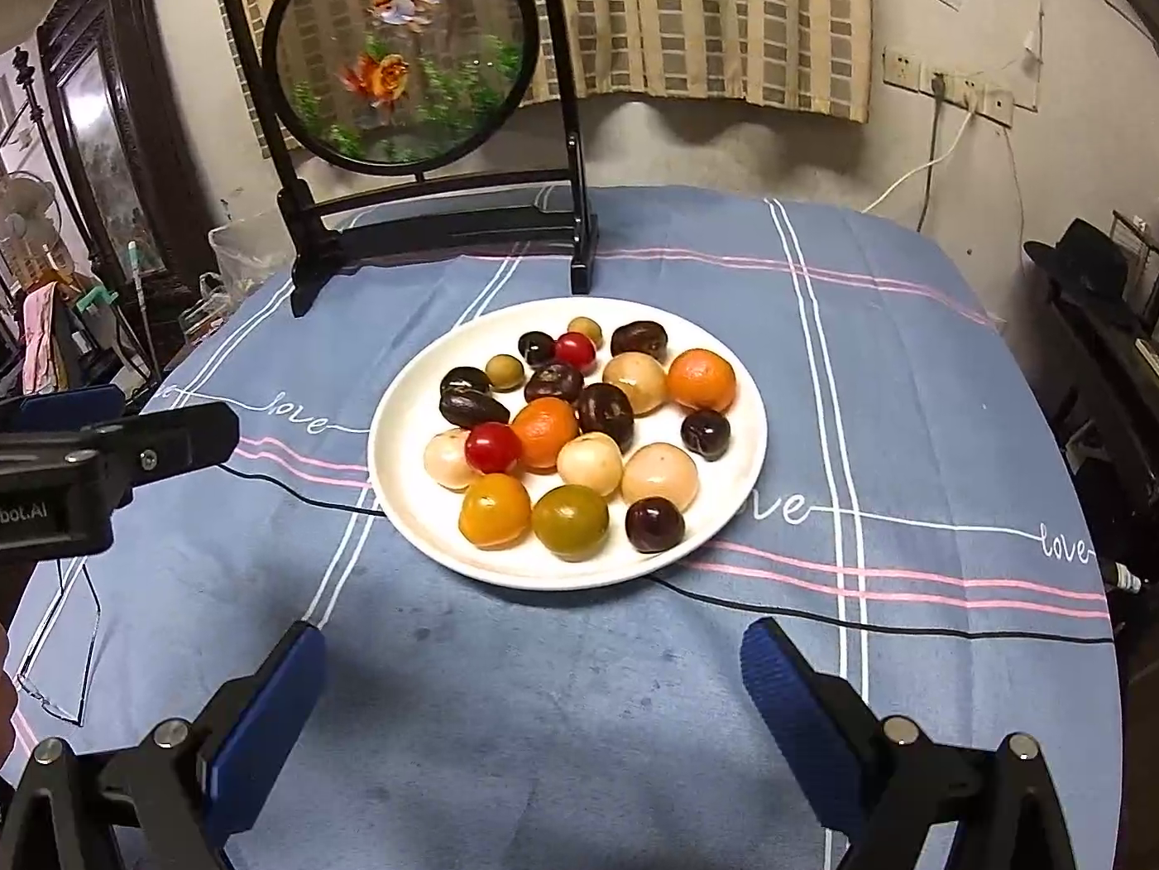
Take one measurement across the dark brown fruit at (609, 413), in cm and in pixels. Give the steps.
Physical span ≈ 4.0 cm
Edges: (578, 398), (634, 426)
Span in pixels = √((634 - 578)² + (426 - 398)²) = 63 px
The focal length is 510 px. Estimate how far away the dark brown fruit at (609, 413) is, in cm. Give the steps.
Depth = focal length × physical span / span in pixels = 510 × 4.0 / 63 = 32.4 cm
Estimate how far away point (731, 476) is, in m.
0.286
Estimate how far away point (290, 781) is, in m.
0.216
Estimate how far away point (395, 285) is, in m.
0.528
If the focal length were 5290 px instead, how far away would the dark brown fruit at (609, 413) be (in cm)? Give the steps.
Depth = focal length × physical span / span in pixels = 5290 × 4.0 / 63 = 335.9 cm
